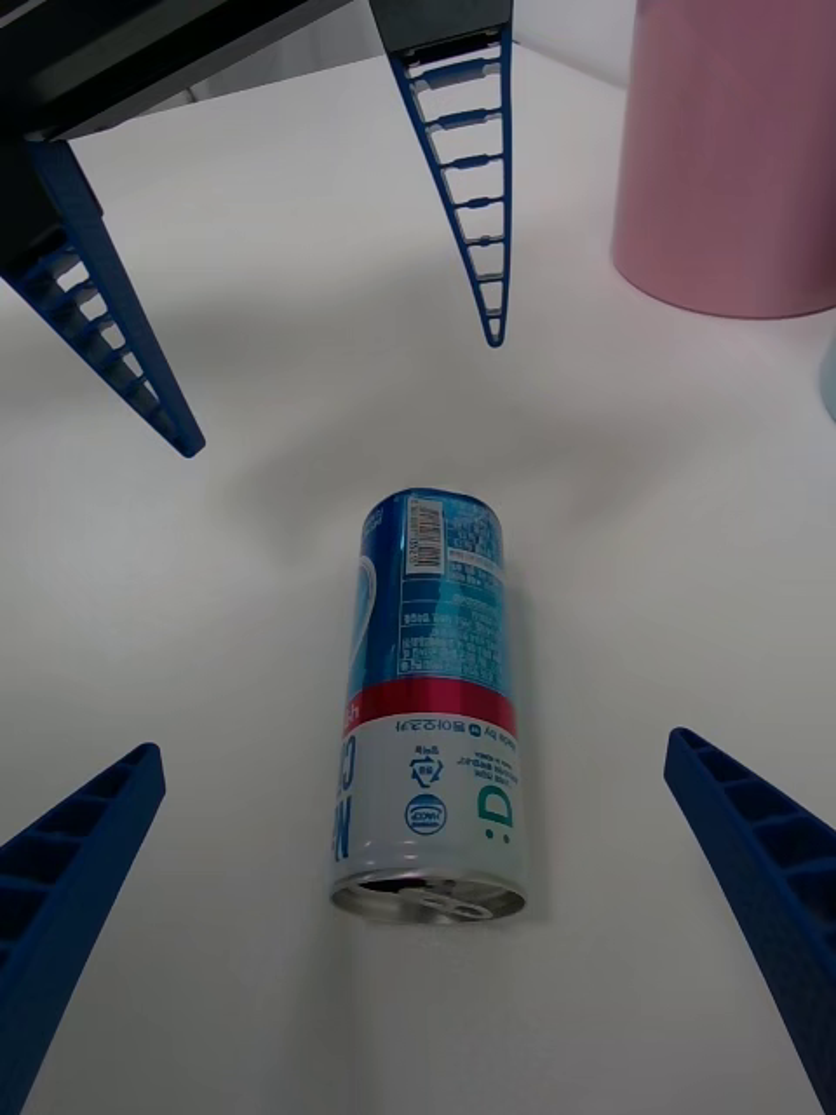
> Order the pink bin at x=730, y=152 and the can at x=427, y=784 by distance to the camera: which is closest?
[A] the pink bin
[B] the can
[B]
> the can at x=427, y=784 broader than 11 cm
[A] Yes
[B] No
[B]
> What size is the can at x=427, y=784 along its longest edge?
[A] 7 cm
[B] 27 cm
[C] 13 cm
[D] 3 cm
[C]
